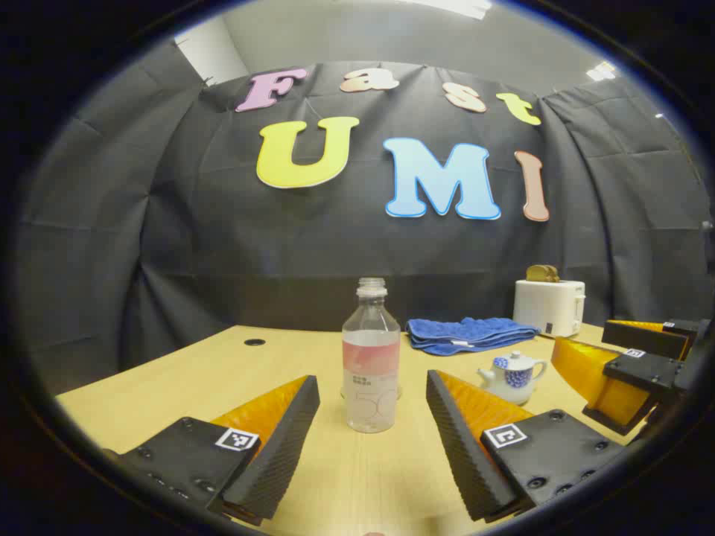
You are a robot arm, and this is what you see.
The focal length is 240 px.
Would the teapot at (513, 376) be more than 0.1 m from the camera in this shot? Yes.
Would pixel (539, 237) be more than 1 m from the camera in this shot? No.
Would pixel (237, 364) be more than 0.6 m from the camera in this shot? No.
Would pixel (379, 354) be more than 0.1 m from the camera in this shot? Yes.
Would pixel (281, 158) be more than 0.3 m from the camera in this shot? Yes.
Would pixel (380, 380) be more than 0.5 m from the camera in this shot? No.
